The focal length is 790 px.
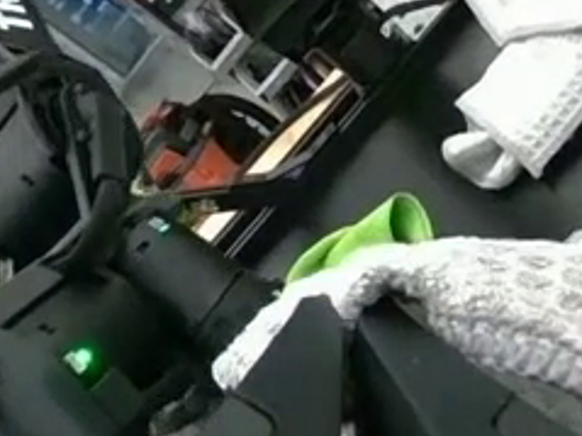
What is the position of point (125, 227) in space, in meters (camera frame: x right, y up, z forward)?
(-0.069, -0.004, 0.327)

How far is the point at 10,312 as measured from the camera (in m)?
0.264

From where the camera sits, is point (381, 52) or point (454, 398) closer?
point (454, 398)

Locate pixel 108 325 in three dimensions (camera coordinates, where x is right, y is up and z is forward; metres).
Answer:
(-0.064, -0.037, 0.273)

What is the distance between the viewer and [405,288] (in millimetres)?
106

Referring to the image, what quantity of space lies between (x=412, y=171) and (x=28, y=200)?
335 millimetres

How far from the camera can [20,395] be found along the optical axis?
254mm

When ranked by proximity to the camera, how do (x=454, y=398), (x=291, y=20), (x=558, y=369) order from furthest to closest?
(x=291, y=20), (x=558, y=369), (x=454, y=398)

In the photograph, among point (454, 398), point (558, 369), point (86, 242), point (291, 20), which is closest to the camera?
point (454, 398)

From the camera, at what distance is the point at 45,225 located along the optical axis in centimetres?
32.1

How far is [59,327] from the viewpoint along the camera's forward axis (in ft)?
0.862

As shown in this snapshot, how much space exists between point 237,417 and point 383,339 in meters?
0.025

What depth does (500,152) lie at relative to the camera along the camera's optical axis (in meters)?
0.469

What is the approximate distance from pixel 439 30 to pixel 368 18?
6.2cm

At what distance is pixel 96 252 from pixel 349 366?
8.47 inches

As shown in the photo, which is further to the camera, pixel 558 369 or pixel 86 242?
pixel 86 242

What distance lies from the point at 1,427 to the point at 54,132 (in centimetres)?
11.5

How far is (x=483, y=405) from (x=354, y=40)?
1.995ft

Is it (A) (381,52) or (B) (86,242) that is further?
(A) (381,52)

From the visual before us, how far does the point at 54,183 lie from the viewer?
312 millimetres

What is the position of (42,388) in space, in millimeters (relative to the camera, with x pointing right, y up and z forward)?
(-80, -54, 251)

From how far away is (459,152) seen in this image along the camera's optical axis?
1.584 feet

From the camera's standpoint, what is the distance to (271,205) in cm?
70.5
